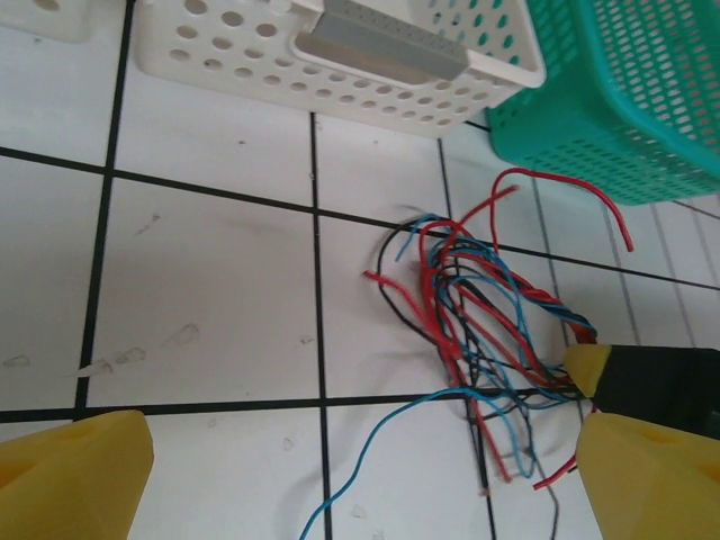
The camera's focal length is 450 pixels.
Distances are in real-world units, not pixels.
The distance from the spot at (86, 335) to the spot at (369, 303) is 13 cm.
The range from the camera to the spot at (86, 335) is 17 cm.
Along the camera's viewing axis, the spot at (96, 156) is 19 cm out.
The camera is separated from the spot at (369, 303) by 24 cm.
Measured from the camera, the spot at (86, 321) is 17 cm away.
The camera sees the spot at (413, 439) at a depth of 23 cm.
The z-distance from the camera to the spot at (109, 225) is 19 cm.
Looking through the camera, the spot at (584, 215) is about 39 cm away.
